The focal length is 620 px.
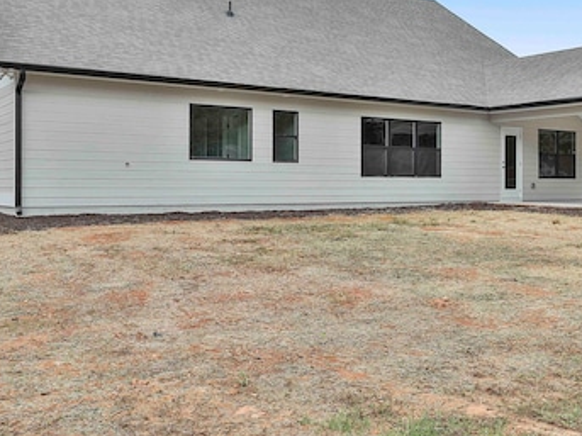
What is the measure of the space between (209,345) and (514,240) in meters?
6.83

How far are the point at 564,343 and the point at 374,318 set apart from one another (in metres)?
1.47

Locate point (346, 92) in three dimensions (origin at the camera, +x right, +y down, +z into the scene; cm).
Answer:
(141, -311, 1526)

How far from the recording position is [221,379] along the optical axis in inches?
143

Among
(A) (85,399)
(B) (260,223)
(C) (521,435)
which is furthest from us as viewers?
(B) (260,223)

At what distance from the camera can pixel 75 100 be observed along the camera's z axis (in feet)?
41.7

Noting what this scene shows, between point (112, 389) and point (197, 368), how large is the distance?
51cm

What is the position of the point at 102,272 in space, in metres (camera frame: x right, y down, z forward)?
(-2.02, 0.58, 7.03)

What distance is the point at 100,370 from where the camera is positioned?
3.84m

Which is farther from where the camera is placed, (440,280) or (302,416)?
(440,280)

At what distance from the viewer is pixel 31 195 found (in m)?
12.5

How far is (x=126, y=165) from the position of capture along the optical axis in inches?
524

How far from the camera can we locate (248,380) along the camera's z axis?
3.59m

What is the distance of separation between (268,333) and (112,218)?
880 cm

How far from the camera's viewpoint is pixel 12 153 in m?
12.6

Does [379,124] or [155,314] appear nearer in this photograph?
[155,314]

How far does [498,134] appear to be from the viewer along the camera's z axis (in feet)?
59.7

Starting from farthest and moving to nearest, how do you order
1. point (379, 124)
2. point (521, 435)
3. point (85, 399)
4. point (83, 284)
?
point (379, 124), point (83, 284), point (85, 399), point (521, 435)

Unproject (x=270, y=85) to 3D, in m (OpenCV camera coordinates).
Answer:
(-0.44, -3.03, 14.28)

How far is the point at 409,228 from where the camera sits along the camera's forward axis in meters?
11.3

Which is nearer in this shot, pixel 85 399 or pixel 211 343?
pixel 85 399

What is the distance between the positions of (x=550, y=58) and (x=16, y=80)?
14.6 metres

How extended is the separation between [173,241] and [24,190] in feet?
15.0
